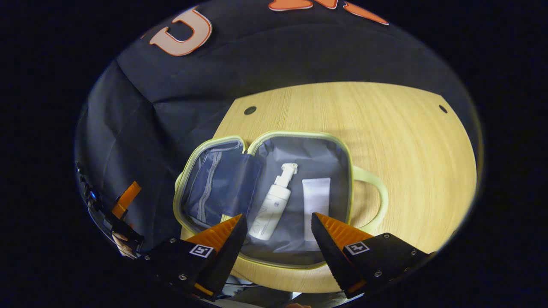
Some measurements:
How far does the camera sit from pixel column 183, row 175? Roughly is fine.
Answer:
32cm.
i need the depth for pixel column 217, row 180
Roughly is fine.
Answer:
32cm.
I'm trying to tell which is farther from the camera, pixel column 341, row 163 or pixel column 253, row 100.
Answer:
Pixel column 253, row 100.
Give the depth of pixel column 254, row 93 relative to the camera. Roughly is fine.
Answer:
55cm.
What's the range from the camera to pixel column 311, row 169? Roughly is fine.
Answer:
28cm.
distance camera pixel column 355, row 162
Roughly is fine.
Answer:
28cm.
